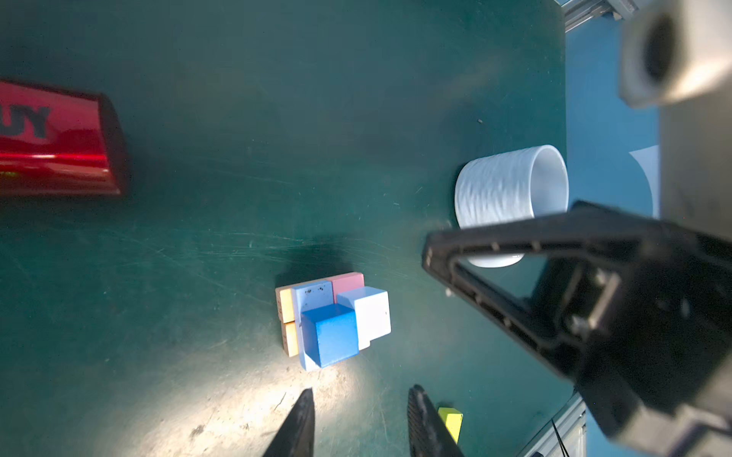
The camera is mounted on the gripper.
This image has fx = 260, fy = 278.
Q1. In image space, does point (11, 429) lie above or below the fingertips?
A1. Below

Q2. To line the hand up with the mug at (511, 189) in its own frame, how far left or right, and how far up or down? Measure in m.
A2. Right: 0.154 m, up: 0.024 m

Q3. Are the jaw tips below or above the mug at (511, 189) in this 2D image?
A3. Below

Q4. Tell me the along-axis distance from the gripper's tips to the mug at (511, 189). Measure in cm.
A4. 19.2 cm

